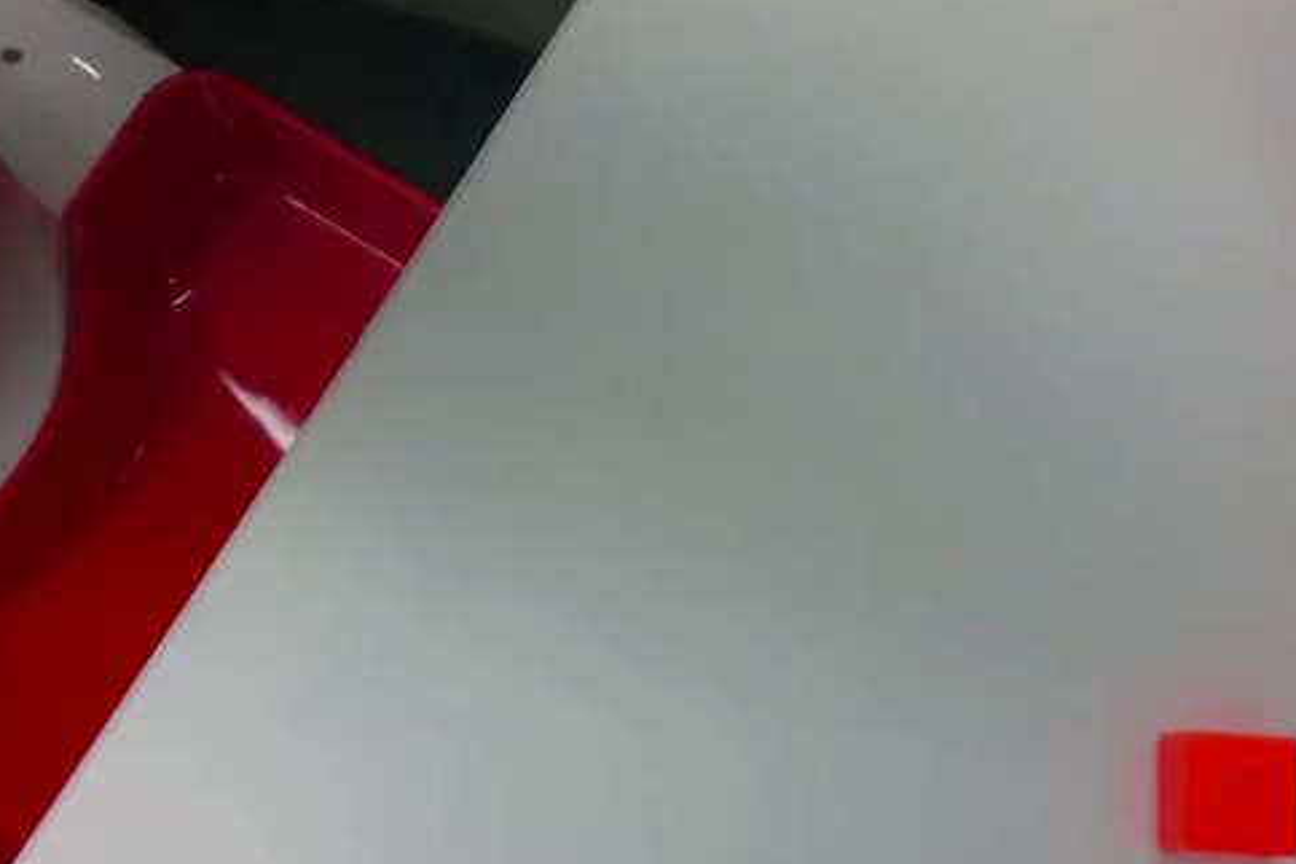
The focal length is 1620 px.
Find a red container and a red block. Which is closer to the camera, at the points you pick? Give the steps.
Red container: pixel (14, 664), depth ≈ 74.0 cm
Red block: pixel (1232, 792), depth ≈ 21.2 cm
Depths: 21.2 < 74.0
Answer: red block
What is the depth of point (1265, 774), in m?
0.212
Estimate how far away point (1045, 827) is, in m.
0.219
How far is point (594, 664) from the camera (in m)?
0.224
